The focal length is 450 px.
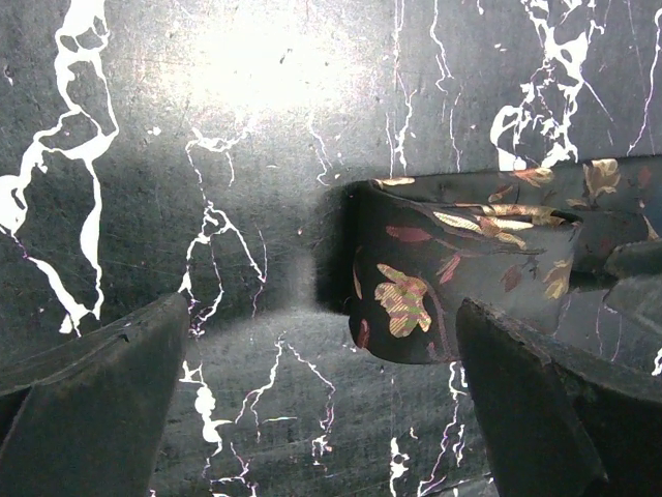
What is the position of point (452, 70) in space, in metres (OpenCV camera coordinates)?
(0.056, -0.082, 0.206)

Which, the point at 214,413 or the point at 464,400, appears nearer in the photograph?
the point at 214,413

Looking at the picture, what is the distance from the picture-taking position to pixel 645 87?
0.249 meters

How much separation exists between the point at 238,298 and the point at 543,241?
0.412 feet

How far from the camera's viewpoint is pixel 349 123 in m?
0.195

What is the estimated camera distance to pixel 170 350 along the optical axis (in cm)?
13.1

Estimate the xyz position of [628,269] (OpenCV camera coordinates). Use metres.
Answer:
(0.146, 0.010, 0.218)

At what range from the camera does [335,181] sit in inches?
7.80

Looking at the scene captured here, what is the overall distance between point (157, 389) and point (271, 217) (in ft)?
0.293

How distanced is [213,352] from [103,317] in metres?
0.047

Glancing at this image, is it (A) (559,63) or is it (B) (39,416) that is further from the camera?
(A) (559,63)

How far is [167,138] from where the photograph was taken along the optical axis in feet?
0.560

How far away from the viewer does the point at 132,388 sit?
0.106 metres

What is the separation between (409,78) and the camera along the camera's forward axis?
20.0cm

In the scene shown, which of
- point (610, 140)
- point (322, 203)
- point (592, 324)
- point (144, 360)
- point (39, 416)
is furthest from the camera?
point (592, 324)

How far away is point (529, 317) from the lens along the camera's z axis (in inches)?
7.25

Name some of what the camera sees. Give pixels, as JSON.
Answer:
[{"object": "half-rolled dark floral tie", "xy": [456, 269]}]

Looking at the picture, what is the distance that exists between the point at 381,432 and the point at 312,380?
0.054m
